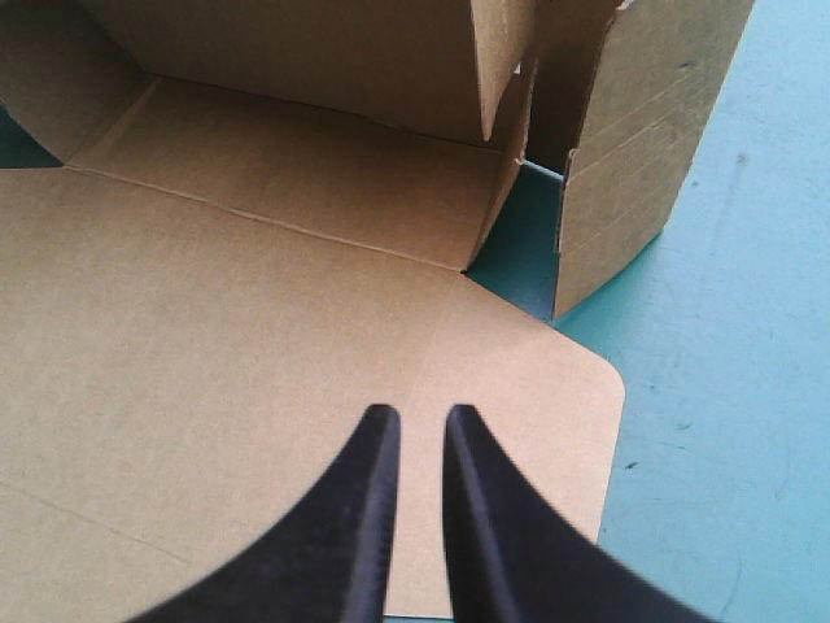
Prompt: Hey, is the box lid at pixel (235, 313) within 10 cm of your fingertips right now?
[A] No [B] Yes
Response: A

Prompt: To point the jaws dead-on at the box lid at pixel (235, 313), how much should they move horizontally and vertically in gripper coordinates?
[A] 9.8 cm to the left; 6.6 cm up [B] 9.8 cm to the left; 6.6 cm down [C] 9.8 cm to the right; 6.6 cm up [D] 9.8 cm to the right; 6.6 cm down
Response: B

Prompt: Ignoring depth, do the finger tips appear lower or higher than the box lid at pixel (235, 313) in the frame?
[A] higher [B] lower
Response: B

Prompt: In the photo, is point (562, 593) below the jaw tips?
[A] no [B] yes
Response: B

